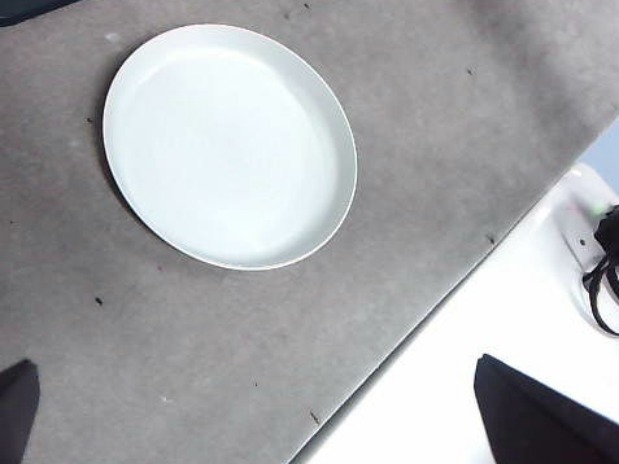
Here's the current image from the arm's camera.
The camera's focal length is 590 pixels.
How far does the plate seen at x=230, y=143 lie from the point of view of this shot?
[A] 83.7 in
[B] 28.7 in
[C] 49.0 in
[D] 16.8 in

D

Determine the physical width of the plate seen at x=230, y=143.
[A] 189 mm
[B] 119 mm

A

